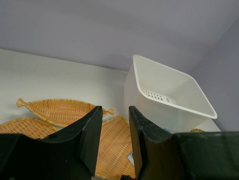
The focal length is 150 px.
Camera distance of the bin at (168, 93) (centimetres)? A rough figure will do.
78 cm, roughly.
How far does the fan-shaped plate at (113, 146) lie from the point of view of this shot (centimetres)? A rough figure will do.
Close to 47 cm.
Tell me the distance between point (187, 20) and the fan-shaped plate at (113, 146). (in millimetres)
It comes to 688 mm.
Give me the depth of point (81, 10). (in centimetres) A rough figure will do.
Approximately 57 cm.
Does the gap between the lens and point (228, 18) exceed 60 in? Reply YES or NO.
NO
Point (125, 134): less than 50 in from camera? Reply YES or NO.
YES
